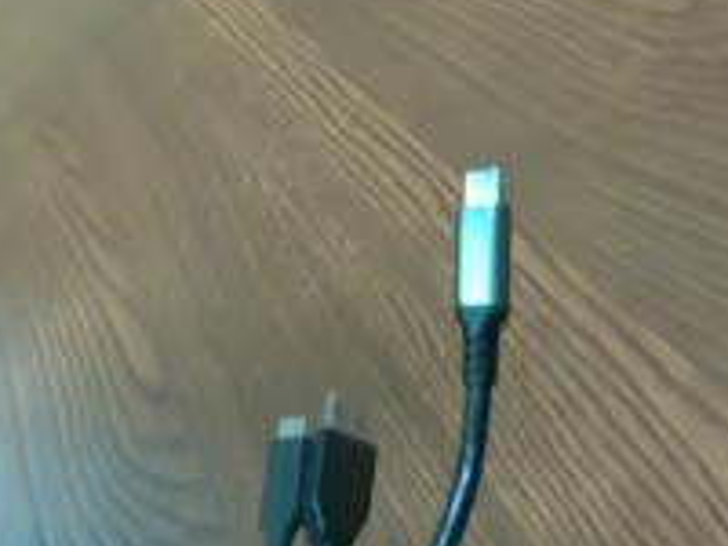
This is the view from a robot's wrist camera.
Q: how far apart the surface at (x=671, y=307) and the surface at (x=722, y=74)
(in mm) Just the number.
A: 121
Q: whats closer to the camera the surface at (x=671, y=307) or the surface at (x=220, y=333)
A: surface at (x=671, y=307)
Q: Does the surface at (x=700, y=103) lie farther from the camera than the surface at (x=60, y=420)? Return a boolean.
A: False
Q: How far from the camera would you say the surface at (x=180, y=391) is, in mm? Just the number.
A: 532
Q: quick q: the surface at (x=722, y=74) farther from cam than the surface at (x=85, y=354)? Return a boolean.
A: False
